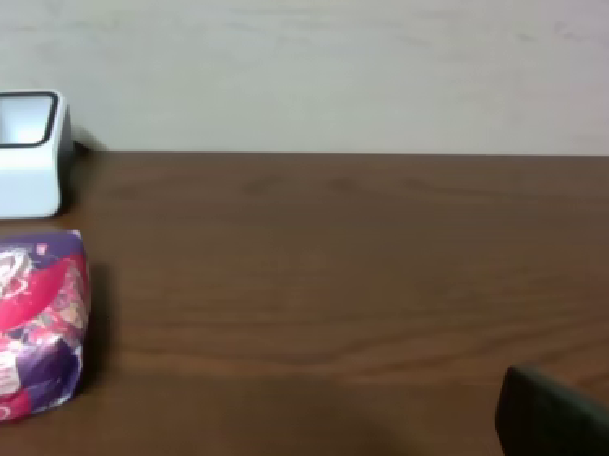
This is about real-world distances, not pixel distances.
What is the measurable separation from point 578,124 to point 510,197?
15.4cm

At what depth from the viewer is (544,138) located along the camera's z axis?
636 millimetres

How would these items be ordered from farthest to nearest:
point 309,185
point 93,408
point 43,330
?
point 309,185 > point 93,408 > point 43,330

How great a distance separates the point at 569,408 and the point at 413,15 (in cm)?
52.8

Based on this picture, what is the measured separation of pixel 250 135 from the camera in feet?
1.95

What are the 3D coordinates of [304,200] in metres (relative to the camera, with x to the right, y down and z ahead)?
(-0.002, -0.026, 0.514)

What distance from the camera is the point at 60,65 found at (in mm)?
532

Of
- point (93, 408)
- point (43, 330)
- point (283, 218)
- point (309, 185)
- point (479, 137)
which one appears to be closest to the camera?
point (43, 330)

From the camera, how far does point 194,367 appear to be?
0.32 m

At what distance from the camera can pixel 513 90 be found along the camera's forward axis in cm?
60.2

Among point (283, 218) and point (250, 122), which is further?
point (250, 122)

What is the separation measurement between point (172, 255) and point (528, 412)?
14.07 inches

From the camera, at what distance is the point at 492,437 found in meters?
0.30

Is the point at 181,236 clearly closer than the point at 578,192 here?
Yes

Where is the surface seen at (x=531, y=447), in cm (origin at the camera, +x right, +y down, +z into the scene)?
(3.6, 3.6, 9.1)

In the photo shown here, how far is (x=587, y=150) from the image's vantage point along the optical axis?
649 mm

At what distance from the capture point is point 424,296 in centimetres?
39.9

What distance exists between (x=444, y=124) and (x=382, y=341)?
1.102 ft

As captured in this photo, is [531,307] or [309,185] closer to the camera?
[531,307]

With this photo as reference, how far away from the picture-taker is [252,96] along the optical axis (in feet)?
1.88

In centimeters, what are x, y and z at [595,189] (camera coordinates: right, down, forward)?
(28.6, -3.9, 57.5)

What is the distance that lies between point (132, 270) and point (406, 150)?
1.171 ft

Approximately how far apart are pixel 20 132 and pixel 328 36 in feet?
1.04
